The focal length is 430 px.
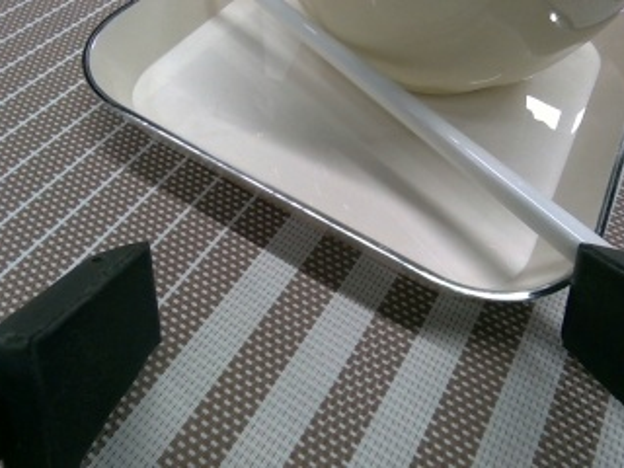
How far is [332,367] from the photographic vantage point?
98mm

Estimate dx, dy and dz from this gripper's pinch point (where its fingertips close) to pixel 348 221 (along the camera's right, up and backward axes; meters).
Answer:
(-0.001, 0.010, -0.004)

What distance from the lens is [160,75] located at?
142 mm

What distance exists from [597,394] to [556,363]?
0.011 metres

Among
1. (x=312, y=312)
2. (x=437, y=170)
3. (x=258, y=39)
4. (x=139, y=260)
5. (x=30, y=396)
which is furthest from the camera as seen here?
(x=258, y=39)

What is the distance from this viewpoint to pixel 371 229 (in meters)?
0.115

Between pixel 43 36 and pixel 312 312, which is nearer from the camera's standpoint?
pixel 312 312

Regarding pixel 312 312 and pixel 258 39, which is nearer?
pixel 312 312

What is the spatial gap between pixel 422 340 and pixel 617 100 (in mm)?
99

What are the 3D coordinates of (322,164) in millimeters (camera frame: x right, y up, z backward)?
(3, 21, -126)

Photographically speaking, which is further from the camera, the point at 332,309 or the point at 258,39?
the point at 258,39

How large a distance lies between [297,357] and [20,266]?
0.074 m

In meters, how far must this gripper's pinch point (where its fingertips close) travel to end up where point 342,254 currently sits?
0.003

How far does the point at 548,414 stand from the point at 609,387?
0.076 feet

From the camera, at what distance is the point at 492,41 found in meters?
0.101

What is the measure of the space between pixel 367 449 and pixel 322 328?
28 mm

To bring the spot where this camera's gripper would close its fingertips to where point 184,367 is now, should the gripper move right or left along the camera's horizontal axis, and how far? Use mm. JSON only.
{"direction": "left", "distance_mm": 40}

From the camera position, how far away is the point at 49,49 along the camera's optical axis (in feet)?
0.492

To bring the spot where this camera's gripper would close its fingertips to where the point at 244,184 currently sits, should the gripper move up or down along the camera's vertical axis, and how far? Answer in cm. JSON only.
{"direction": "up", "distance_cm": 1.9}

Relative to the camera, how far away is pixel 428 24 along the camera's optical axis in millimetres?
99

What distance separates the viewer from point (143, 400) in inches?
3.69

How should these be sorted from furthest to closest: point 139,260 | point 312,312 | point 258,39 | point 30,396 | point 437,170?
point 258,39 > point 437,170 > point 312,312 > point 139,260 > point 30,396

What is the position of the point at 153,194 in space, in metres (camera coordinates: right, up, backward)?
(-0.045, 0.011, -0.121)

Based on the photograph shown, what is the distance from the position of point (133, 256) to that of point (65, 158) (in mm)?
70

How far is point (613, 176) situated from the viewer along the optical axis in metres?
0.106

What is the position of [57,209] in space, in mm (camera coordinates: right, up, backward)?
(-70, 7, -118)

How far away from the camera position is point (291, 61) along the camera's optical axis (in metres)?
0.148
